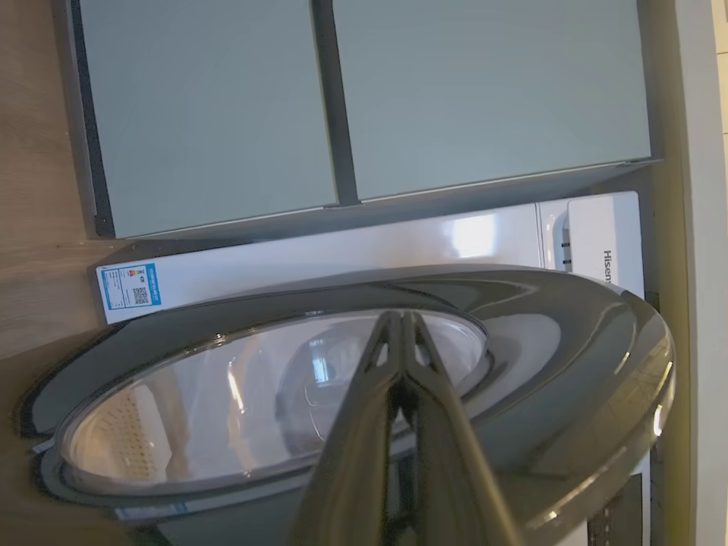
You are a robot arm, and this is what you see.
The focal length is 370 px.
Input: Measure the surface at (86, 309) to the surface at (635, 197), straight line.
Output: 82.8 cm
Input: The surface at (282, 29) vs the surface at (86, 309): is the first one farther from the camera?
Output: no
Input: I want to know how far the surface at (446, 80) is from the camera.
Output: 46.4 cm
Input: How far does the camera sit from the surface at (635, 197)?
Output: 42.2 cm
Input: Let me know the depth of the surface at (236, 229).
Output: 59.8 cm
